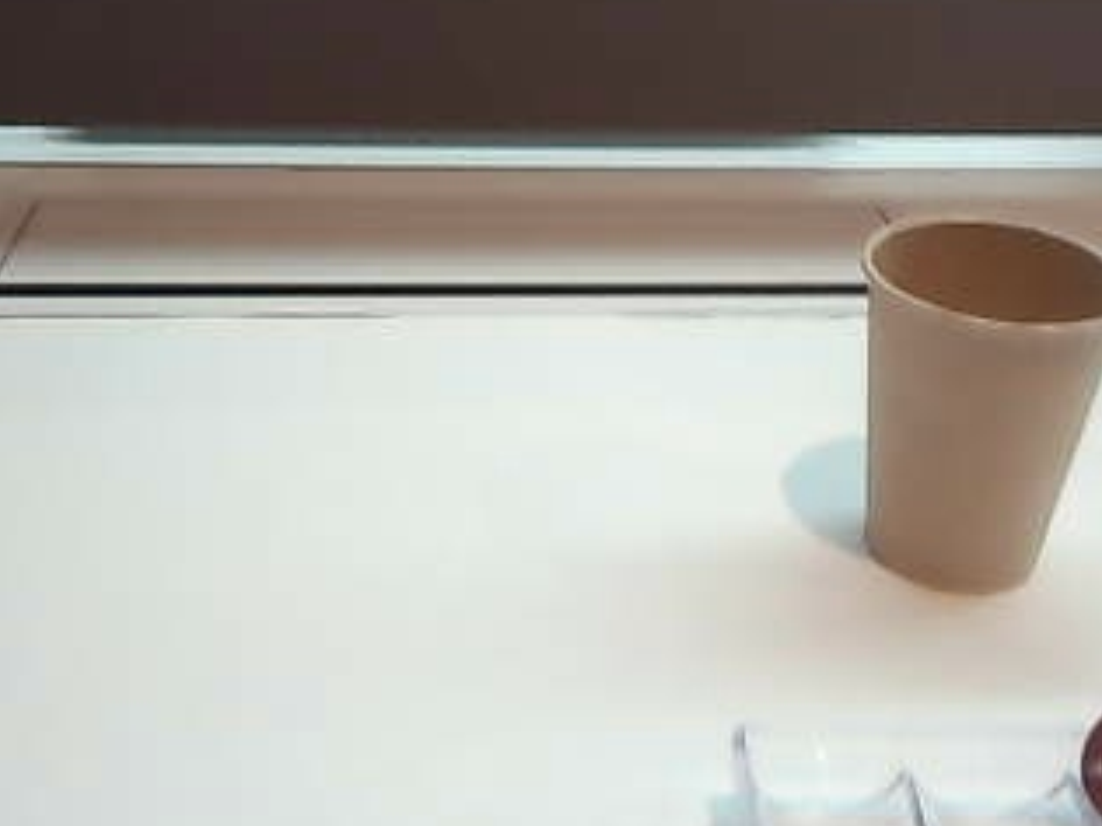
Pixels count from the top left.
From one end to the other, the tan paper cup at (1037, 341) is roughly 10.8 centimeters.
